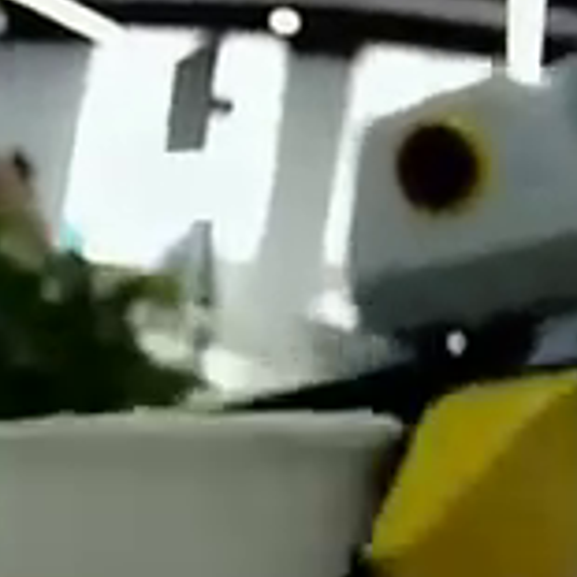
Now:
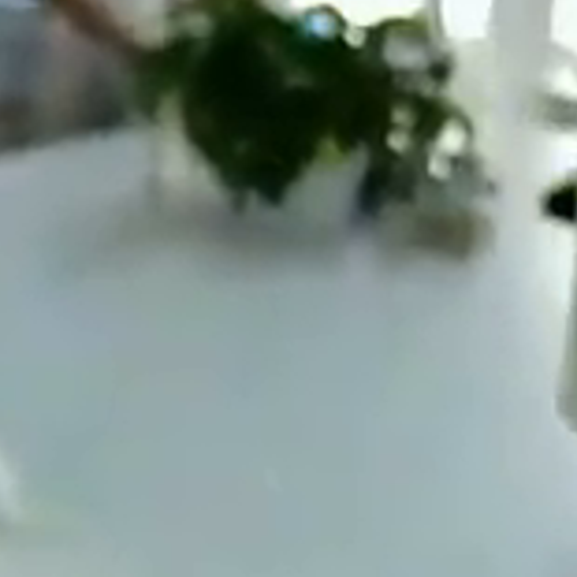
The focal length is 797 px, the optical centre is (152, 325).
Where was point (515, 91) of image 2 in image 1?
[279, 321]
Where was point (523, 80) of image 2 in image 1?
[288, 309]
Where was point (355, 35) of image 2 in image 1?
[104, 286]
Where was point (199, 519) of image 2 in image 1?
out of view
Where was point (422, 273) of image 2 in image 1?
hidden
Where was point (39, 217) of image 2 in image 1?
out of view
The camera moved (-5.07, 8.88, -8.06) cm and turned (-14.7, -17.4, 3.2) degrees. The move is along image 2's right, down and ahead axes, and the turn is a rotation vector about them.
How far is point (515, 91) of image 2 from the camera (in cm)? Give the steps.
In image 1: (279, 321)
Lens distortion: too large to triangulate
Depth ≈ 502.5 cm
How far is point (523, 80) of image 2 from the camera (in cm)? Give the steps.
In image 1: (288, 309)
Lens distortion: too large to triangulate
Depth ≈ 496.8 cm
